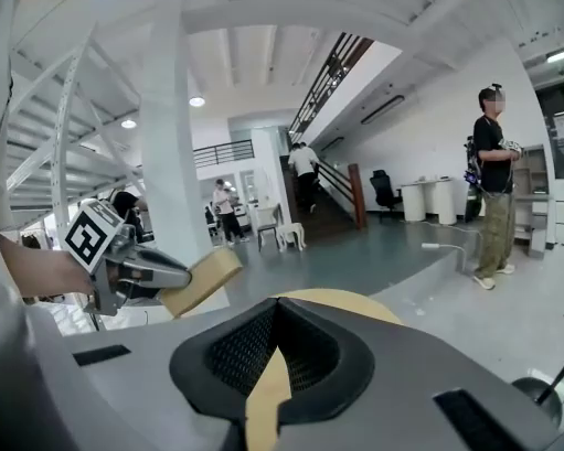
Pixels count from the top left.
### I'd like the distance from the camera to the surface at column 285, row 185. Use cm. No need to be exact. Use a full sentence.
The surface at column 285, row 185 appears at a camera distance of 282cm.

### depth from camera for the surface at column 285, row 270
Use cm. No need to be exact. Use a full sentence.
Looking through the camera, the surface at column 285, row 270 is about 207cm away.

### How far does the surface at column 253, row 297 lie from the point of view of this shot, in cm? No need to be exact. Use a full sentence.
From where the picture was taken, the surface at column 253, row 297 is about 160cm away.

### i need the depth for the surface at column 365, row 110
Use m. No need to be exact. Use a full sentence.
In camera coordinates, the surface at column 365, row 110 has a depth of 3.04m.

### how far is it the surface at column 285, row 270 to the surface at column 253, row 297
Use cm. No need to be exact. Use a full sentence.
Between the surface at column 285, row 270 and the surface at column 253, row 297, the distance is 59cm.

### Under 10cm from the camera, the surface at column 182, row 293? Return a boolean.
False

